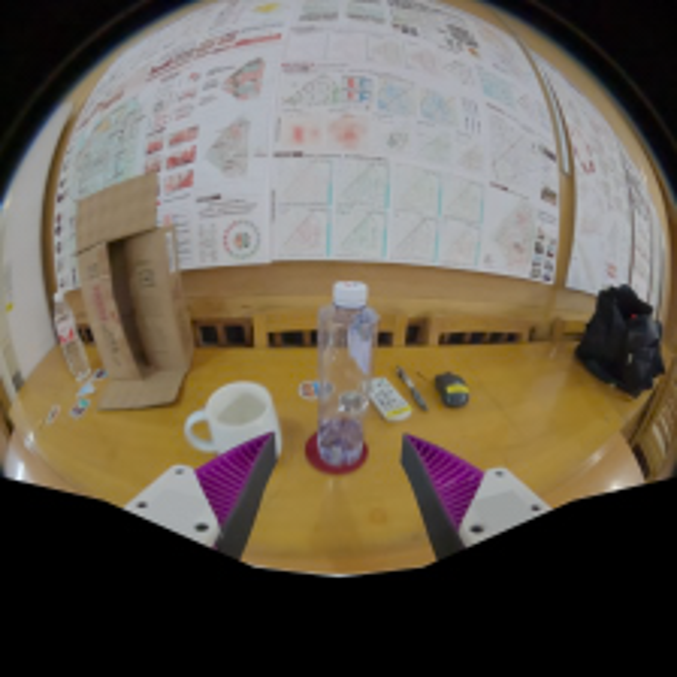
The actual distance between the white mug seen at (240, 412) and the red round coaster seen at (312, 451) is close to 11.9 cm.
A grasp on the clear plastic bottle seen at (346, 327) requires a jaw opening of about 5.2 cm.
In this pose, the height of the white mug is 9.9 cm.
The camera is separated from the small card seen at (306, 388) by 48.1 cm.
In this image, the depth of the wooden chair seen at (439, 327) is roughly 63.4 cm.
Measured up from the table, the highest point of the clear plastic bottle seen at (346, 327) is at 23.5 cm.
